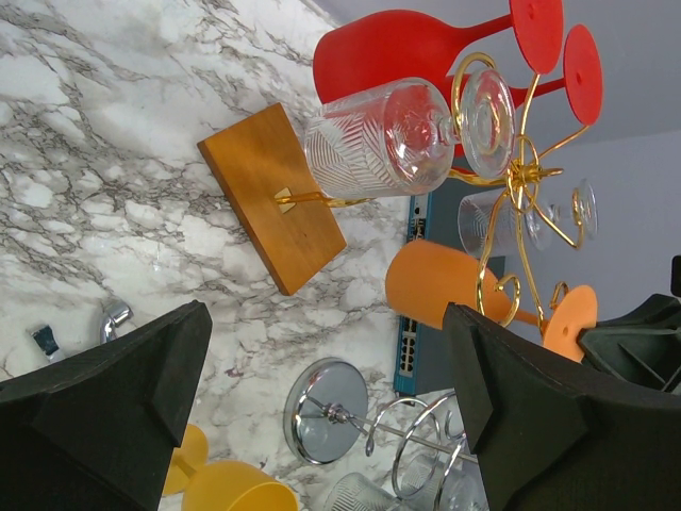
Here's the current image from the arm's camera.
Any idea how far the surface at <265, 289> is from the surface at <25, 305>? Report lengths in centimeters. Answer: Close to 24.7cm.
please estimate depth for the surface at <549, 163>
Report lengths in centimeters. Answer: I'd estimate 91.3cm.
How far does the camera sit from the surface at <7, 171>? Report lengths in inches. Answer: Roughly 13.7in from the viewpoint.
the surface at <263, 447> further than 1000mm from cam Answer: No.
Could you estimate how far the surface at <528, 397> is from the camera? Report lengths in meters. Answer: 0.086m from the camera.
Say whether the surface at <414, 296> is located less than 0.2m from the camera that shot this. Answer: No.
